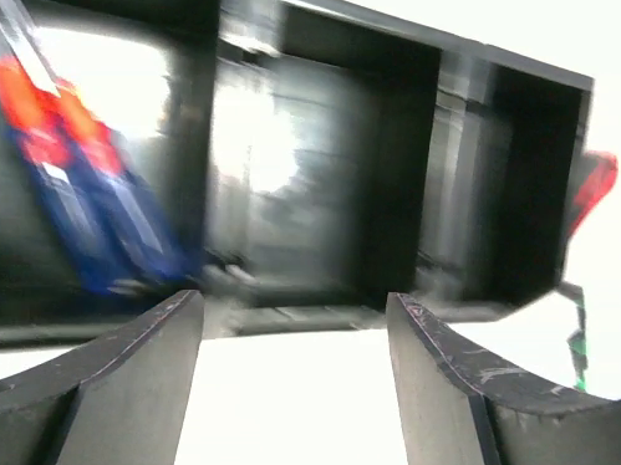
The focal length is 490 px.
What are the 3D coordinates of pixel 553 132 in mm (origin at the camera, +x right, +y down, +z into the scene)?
(165, -68, 333)

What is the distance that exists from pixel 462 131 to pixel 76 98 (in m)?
0.189

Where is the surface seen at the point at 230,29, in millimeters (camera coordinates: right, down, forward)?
(-33, -84, 205)

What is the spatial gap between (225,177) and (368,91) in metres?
0.148

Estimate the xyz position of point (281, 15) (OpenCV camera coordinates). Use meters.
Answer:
(-0.013, -0.100, 0.227)

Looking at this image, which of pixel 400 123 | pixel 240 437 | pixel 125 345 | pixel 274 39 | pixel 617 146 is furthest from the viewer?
pixel 617 146

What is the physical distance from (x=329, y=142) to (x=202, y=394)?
0.180 m

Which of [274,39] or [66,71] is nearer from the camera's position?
[274,39]

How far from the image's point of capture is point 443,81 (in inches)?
10.33

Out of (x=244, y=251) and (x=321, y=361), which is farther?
(x=321, y=361)

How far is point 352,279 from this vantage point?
0.332 meters

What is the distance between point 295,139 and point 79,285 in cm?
15.1

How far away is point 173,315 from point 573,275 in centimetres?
43.1

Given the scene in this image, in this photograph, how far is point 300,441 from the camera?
0.344 m

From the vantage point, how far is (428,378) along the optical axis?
0.097 meters

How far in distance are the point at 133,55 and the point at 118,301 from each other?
0.129 m

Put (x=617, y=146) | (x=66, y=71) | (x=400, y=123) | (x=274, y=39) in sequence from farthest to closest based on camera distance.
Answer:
(x=617, y=146), (x=400, y=123), (x=66, y=71), (x=274, y=39)

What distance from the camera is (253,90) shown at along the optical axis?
212 millimetres

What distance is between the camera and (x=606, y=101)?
0.433 m

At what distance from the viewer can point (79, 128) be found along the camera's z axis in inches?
7.95

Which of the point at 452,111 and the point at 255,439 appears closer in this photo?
the point at 452,111

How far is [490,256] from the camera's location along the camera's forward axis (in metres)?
0.380

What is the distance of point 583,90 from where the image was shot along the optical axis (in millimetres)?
306
